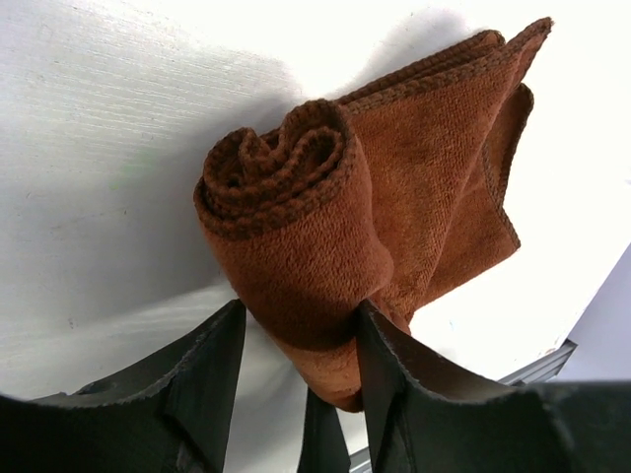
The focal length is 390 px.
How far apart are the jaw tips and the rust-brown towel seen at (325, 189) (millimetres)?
55 mm.
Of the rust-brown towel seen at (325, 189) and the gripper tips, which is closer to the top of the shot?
The rust-brown towel seen at (325, 189).
